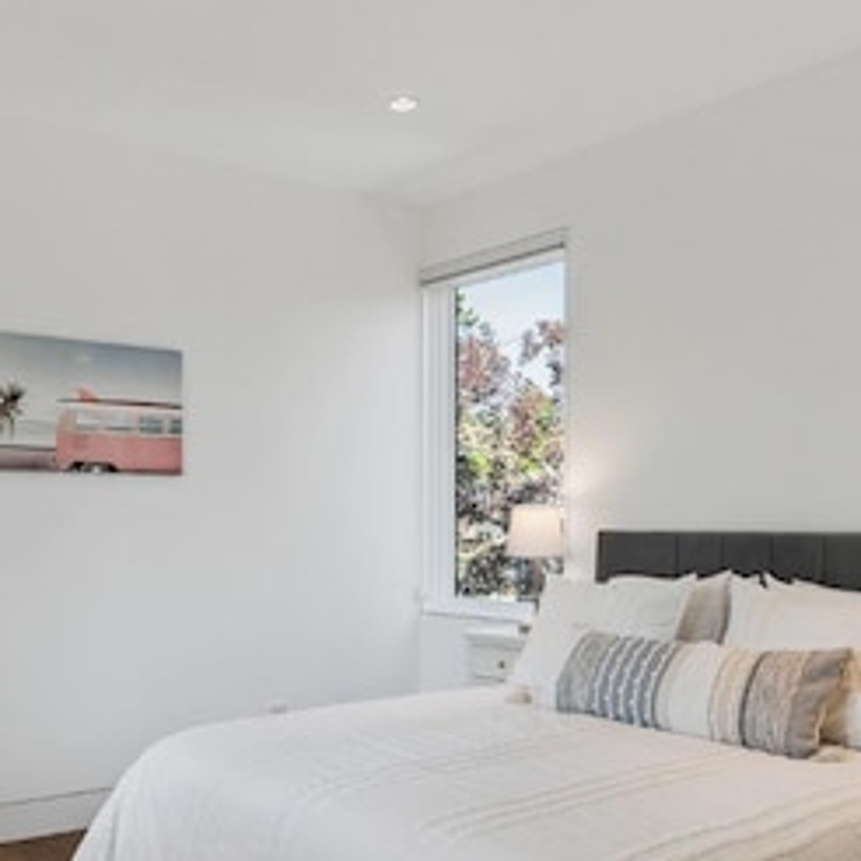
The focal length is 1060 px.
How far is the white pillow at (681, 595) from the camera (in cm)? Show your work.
Opposite edges: (606, 582), (732, 579)
Real span ~ 39.6 cm
Apparent span = sqrt((732 - 606)**2 + (582 - 579)**2) = 126 px
Depth = focal length * real span / apparent span = 1060 * 39.6 / 126 = 333.1 cm
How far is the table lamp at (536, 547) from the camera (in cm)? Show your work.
Opposite edges: (537, 503), (537, 603)
Real span ~ 39.6 cm
Apparent span = 603 - 503 = 100 px
Depth = focal length * real span / apparent span = 1060 * 39.6 / 100 = 419.8 cm
